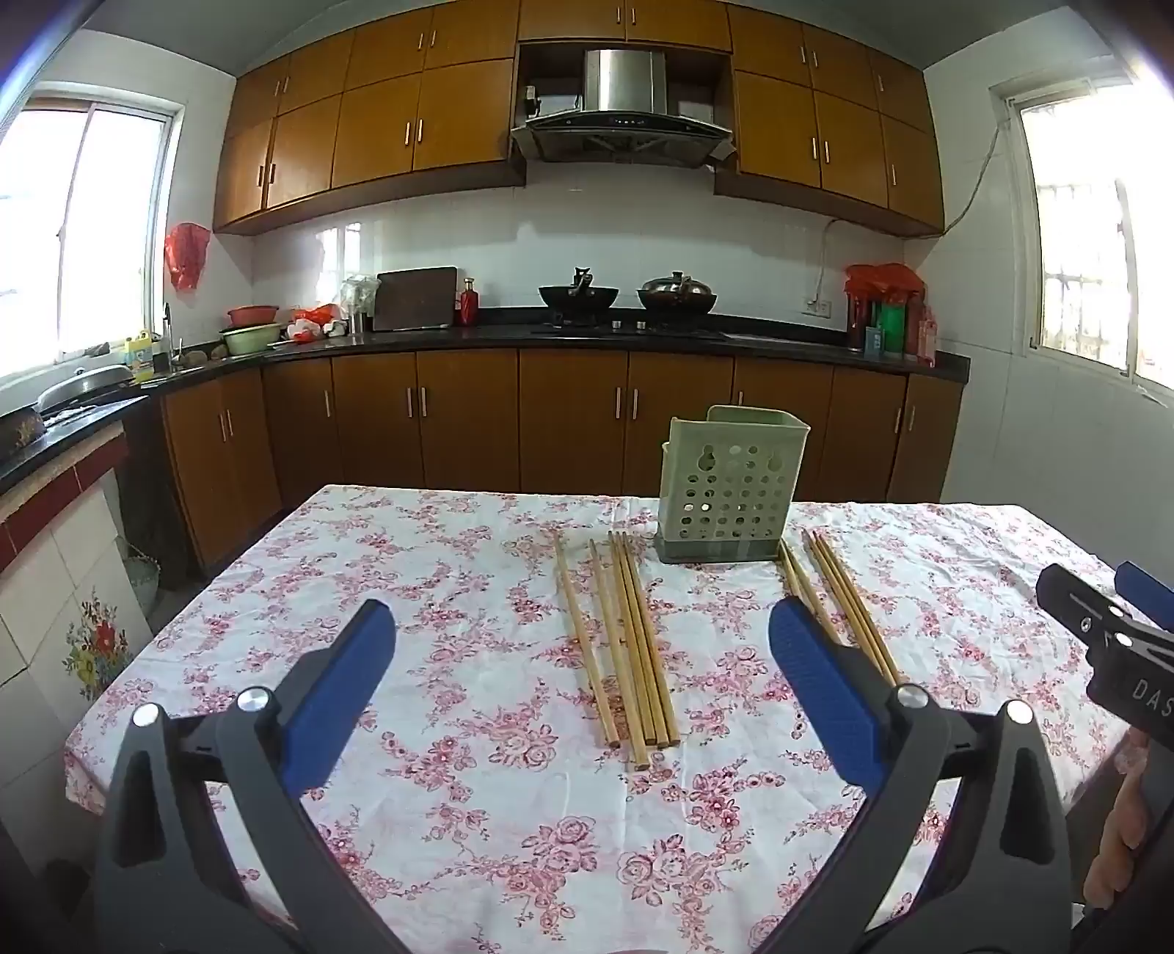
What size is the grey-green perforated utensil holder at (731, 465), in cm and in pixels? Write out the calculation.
Actual span ≈ 15.1 cm
Edge pixels: (724, 561), (739, 406)
Apparent span = √((739 - 724)² + (561 - 406)²) = 156 px
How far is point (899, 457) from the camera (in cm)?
153.7
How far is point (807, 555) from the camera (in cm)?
42.9
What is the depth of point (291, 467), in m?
1.617
